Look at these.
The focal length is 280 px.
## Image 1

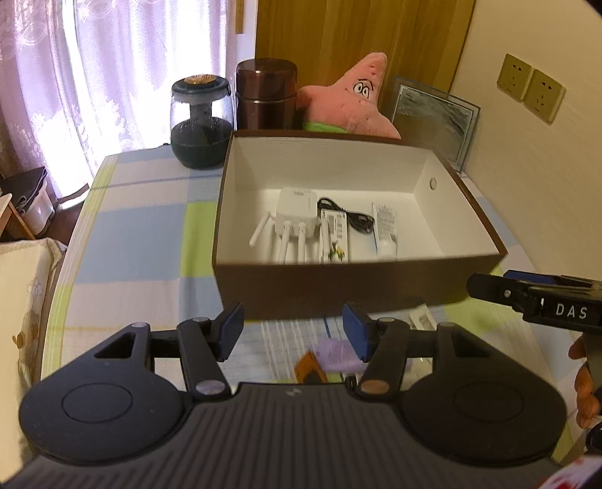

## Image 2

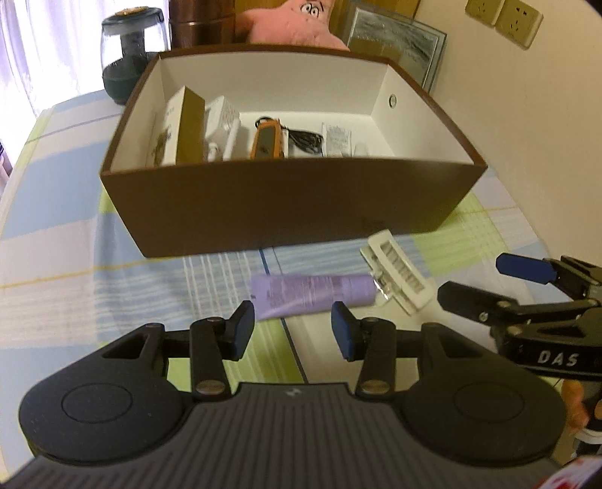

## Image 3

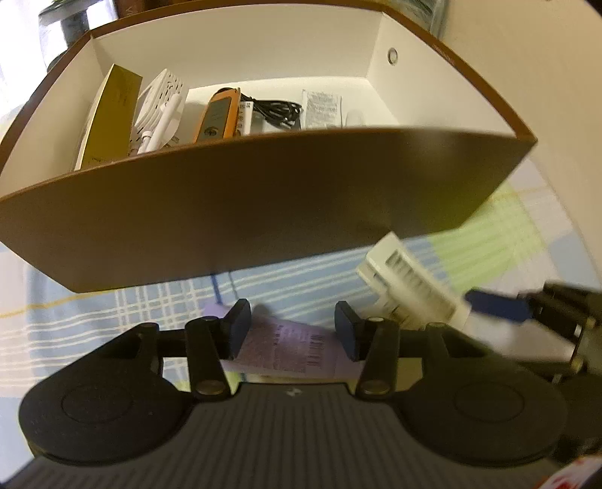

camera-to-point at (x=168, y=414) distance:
5 centimeters
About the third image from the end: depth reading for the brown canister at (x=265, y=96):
43 centimeters
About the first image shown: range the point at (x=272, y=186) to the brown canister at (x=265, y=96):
16 centimeters
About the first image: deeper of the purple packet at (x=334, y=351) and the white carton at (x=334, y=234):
the white carton
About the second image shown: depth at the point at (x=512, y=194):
41 centimeters
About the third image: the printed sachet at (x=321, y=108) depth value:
27 centimeters
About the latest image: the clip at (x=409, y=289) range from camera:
17 centimeters
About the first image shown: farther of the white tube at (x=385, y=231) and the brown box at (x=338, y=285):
the white tube
